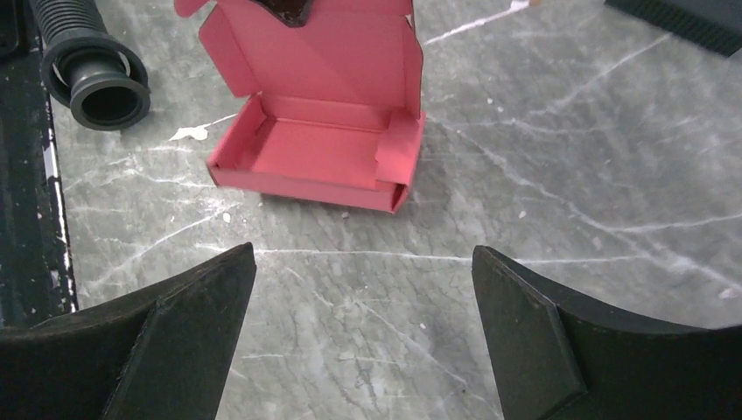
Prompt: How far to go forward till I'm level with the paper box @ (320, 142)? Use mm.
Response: around 146 millimeters

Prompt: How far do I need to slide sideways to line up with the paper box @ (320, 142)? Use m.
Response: 0.04 meters left

